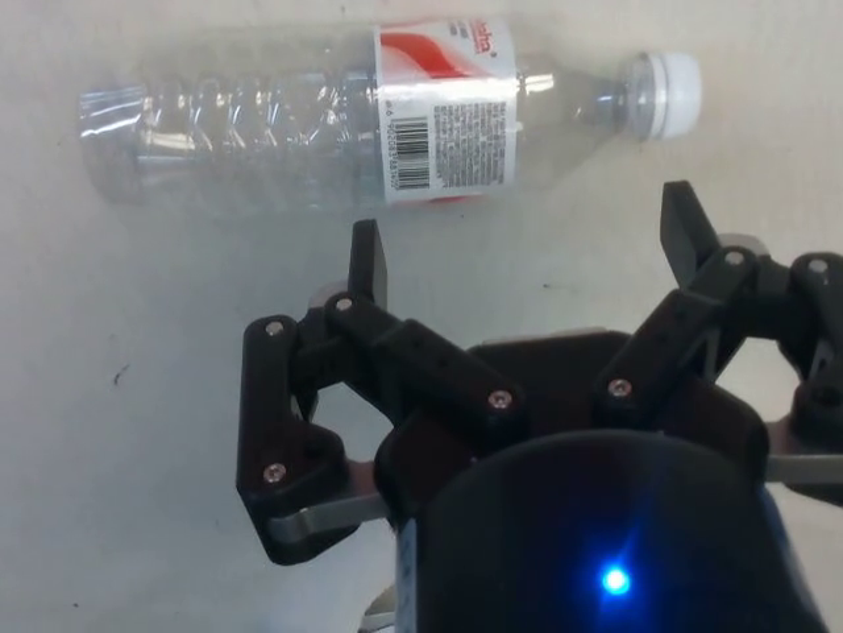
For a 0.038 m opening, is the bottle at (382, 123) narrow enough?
no
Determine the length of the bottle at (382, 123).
249 mm
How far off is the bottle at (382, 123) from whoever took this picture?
281 mm
